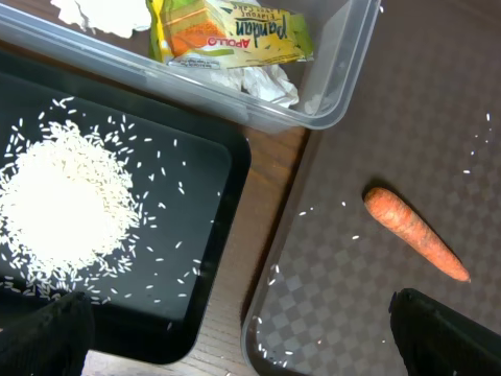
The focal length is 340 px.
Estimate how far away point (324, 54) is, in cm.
26.6
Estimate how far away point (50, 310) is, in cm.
7.9
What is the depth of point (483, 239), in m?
0.33
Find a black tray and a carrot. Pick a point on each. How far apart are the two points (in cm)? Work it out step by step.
Black tray: at (8, 88), depth ≈ 27.0 cm
Carrot: at (388, 209), depth ≈ 30.1 cm
Difference in the image plane ≈ 33.4 cm
Depth difference = 30.1 − 27.0 = 3.1 cm
Total distance = √(difference in the image plane² + depth difference²) = √(33.4² + 3.1²) = 33.5 cm
